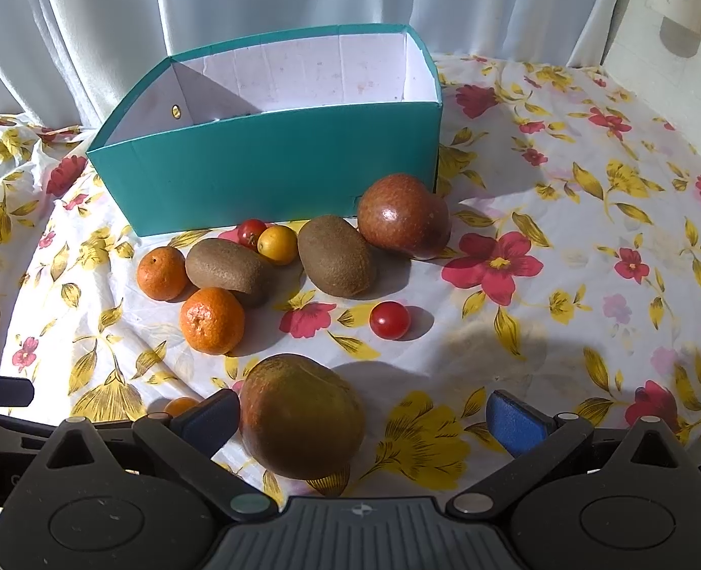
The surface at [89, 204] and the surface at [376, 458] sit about 0.43 m from each other.
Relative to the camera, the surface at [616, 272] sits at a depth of 0.27 m.
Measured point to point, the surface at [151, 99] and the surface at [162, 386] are 0.31 m apart.
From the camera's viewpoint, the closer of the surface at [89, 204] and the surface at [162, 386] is the surface at [162, 386].
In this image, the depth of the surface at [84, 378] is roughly 0.25 m.
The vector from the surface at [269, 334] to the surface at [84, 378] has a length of 0.17 m.
